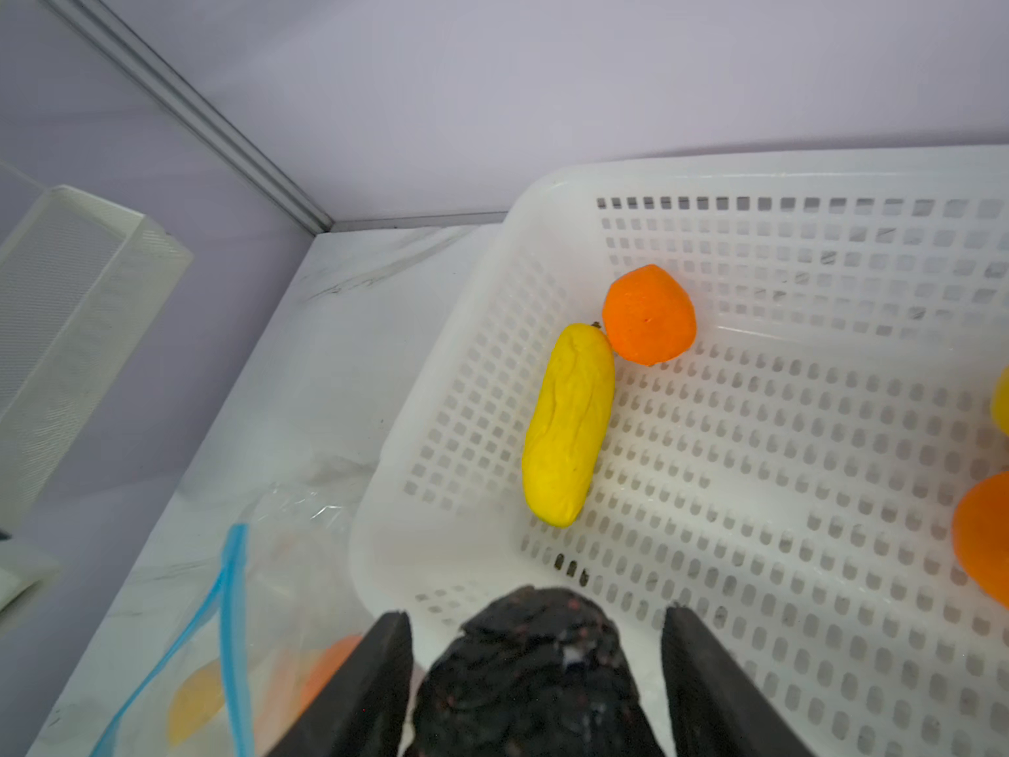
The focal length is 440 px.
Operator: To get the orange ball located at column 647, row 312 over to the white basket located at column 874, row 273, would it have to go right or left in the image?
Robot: Right
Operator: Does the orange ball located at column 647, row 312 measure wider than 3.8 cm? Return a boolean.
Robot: True
